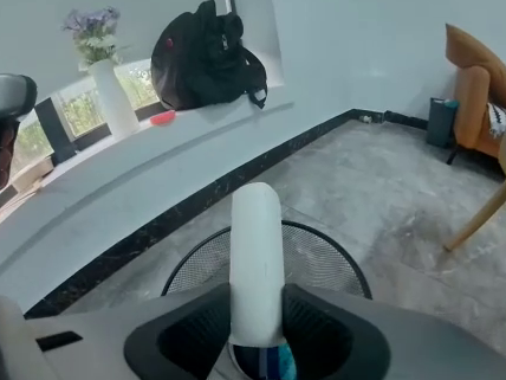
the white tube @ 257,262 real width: 0.034 m
